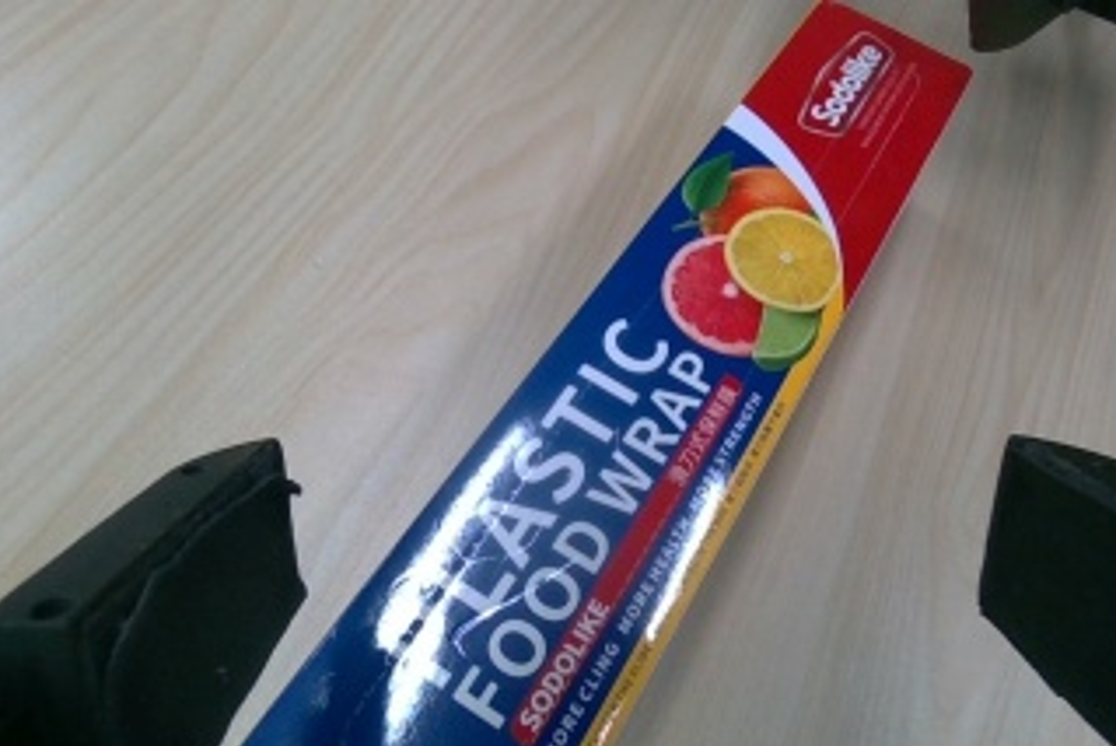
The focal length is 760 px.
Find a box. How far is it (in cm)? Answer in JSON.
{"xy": [435, 733], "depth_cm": 12.8}
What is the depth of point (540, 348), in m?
0.22
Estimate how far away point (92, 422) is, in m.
0.19
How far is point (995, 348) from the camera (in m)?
0.25
